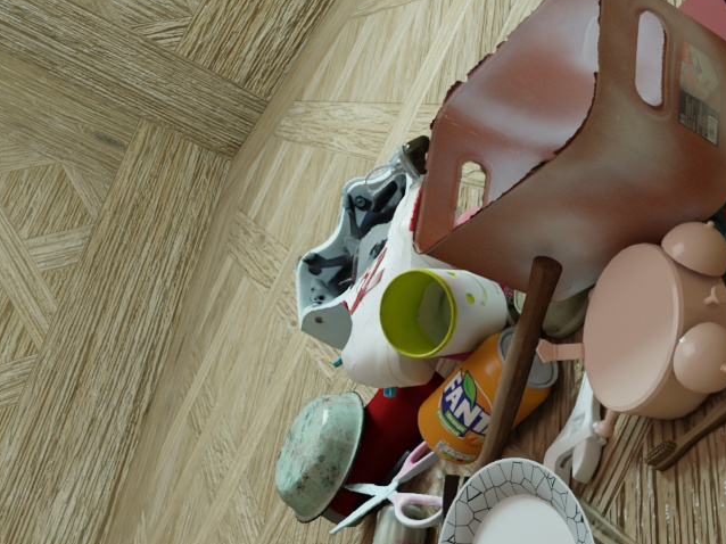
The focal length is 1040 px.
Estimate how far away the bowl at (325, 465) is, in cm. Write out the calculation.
Edge pixels: (350, 392), (301, 522)
Physical span across the view ≈ 15.6 cm
Span in the image = sqrt((350 - 301)^2 + (522 - 392)^2) = 139 px
Distance = focal length * physical span / span in the image = 1040 * 15.6 / 139 = 116.7 cm
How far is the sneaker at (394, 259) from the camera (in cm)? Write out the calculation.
Edge pixels: (413, 184), (382, 389)
Physical span across the view ≈ 21.5 cm
Span in the image = sqrt((413 - 382)^2 + (389 - 184)^2) = 207 px
Distance = focal length * physical span / span in the image = 1040 * 21.5 / 207 = 108.0 cm
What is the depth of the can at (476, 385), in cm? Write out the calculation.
Edge pixels: (538, 357), (439, 455)
Physical span across the view ≈ 13.4 cm
Span in the image = sqrt((538 - 439)^2 + (455 - 357)^2) = 139 px
Distance = focal length * physical span / span in the image = 1040 * 13.4 / 139 = 100.3 cm
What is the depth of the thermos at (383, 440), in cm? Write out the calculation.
Edge pixels: (440, 377), (323, 516)
Physical span across the view ≈ 20.8 cm
Span in the image = sqrt((440 - 323)^2 + (516 - 377)^2) = 182 px
Distance = focal length * physical span / span in the image = 1040 * 20.8 / 182 = 118.9 cm
